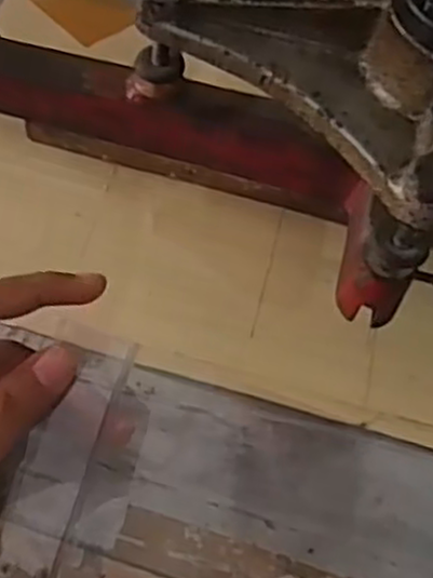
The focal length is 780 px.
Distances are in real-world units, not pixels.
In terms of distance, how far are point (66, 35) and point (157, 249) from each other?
16.2 cm

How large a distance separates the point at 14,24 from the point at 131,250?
6.84 inches

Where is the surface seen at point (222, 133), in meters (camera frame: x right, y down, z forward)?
(0.003, -0.075, 0.372)

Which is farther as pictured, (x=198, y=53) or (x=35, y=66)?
(x=35, y=66)

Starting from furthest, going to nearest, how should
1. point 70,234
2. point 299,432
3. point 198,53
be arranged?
point 70,234 → point 299,432 → point 198,53

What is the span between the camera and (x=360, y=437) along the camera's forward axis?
0.361m

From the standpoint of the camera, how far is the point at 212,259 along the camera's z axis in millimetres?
400

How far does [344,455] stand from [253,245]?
11.3 centimetres

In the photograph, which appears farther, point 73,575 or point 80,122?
point 80,122

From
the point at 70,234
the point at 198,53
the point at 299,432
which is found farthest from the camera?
the point at 70,234

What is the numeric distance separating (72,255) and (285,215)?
115mm

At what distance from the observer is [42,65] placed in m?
0.369

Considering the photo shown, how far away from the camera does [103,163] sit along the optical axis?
420 mm

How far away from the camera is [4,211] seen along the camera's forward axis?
0.400m

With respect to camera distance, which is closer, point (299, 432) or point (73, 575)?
point (73, 575)

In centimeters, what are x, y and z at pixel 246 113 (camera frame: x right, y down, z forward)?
(1.4, -8.3, 36.9)

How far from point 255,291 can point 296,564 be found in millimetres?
126

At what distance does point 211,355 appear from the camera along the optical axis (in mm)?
374

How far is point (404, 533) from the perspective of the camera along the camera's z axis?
348 mm

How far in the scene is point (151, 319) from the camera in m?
0.379

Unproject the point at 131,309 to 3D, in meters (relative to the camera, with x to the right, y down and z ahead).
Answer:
(-0.042, 0.010, 0.380)

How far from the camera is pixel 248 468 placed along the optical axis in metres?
0.352

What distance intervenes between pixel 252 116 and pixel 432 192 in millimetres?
117
